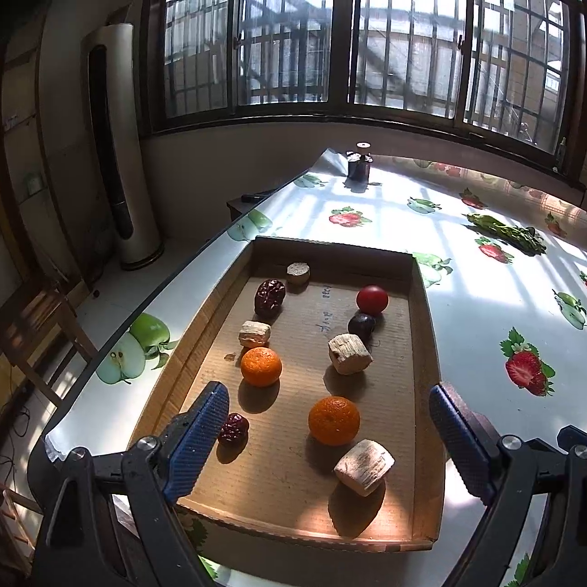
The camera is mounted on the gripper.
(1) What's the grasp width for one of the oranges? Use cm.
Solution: About 3.5 centimetres
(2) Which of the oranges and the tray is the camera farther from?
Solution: The tray
